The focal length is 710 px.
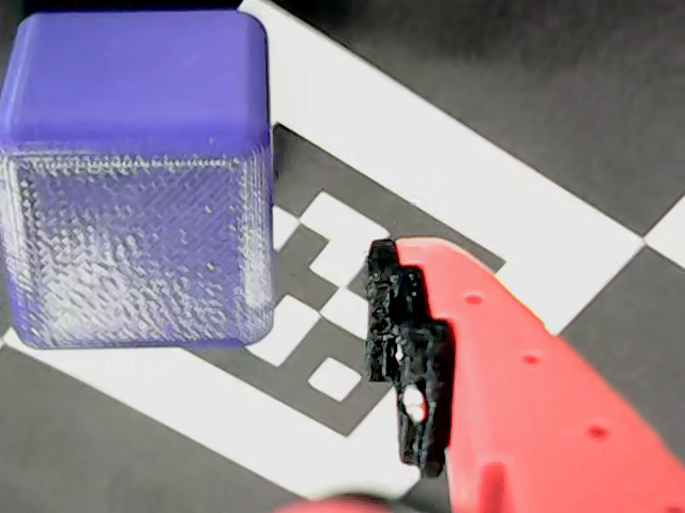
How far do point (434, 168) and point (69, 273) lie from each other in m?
0.039

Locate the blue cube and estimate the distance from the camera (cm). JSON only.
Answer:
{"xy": [137, 182], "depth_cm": 6.1}

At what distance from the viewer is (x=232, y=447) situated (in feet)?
0.298

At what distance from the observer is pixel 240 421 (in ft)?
0.293

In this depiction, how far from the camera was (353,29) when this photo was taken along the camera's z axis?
7.0cm

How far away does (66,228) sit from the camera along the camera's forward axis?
6.2 cm

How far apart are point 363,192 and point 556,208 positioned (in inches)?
0.86

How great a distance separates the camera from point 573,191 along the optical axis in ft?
0.257

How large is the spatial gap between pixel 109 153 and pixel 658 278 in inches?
2.50

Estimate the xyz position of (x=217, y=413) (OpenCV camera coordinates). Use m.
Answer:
(-0.019, 0.020, 0.088)

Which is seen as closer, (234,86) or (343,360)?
(234,86)

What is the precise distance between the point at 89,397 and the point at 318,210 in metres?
0.039

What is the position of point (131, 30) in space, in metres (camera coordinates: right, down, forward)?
(-0.021, -0.020, 0.062)

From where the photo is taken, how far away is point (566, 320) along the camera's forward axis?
85 millimetres

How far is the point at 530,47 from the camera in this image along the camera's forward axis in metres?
0.071

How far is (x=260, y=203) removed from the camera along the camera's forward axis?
0.207 feet

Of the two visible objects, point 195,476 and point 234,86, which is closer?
point 234,86
